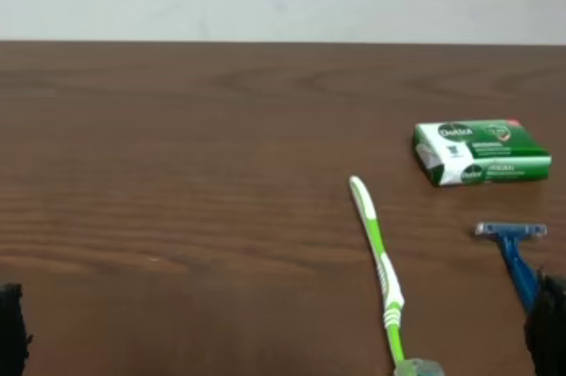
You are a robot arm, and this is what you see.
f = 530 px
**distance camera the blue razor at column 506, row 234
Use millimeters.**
I'd say 338 mm.

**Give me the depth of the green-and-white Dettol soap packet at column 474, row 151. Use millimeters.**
I'd say 384 mm.

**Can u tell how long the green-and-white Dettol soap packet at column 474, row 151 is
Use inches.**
3.6 in or so.

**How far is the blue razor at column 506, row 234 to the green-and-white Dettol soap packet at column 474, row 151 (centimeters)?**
It comes to 6.8 cm.

